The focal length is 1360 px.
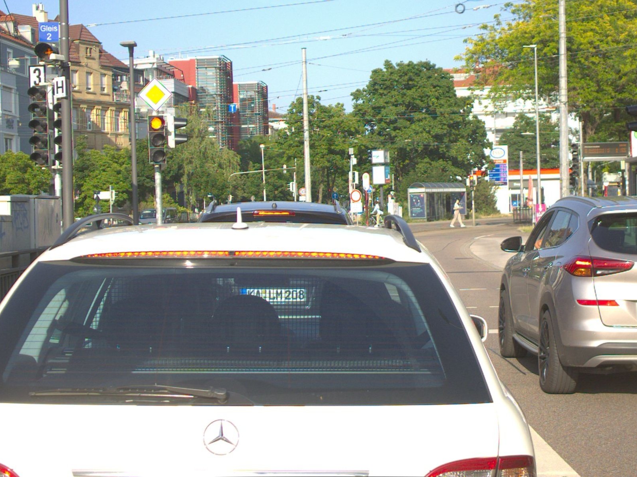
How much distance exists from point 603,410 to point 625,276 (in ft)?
3.45

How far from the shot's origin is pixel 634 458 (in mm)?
8599

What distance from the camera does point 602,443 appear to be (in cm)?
906

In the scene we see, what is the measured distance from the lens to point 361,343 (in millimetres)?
3533

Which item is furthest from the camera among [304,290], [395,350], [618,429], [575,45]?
[575,45]

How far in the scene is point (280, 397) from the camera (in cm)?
334

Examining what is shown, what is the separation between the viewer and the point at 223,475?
330 centimetres

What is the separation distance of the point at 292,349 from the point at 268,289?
23 centimetres

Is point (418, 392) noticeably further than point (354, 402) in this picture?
Yes

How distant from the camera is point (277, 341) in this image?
3.96 m

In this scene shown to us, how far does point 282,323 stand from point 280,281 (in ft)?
0.51

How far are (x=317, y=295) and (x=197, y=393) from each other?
418mm

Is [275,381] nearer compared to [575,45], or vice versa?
[275,381]

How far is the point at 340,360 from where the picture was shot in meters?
3.48

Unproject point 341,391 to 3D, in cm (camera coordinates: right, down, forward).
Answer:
(6, 38, 340)

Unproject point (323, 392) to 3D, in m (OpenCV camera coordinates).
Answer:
(0.01, 0.42, 3.75)

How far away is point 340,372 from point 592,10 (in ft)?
220

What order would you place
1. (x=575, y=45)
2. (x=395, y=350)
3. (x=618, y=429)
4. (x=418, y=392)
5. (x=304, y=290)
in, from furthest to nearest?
1. (x=575, y=45)
2. (x=618, y=429)
3. (x=418, y=392)
4. (x=304, y=290)
5. (x=395, y=350)

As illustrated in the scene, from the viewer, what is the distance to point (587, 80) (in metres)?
68.2

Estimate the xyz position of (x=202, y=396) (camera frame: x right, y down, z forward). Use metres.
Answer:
(-0.28, 0.38, 3.32)

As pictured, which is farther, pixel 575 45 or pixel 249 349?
pixel 575 45

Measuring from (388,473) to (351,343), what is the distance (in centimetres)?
36

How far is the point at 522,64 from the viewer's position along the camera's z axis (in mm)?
71093
